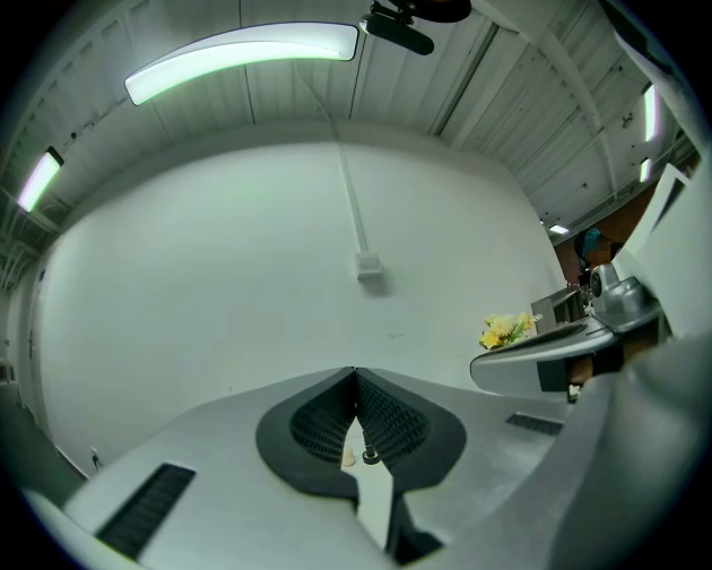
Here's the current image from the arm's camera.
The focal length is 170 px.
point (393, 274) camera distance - 64.5 cm
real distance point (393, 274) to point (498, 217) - 97.9 cm
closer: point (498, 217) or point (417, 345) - point (417, 345)
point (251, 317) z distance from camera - 51.4 cm
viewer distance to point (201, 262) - 53.3 cm
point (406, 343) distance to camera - 57.2 cm
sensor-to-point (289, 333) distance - 52.1 cm
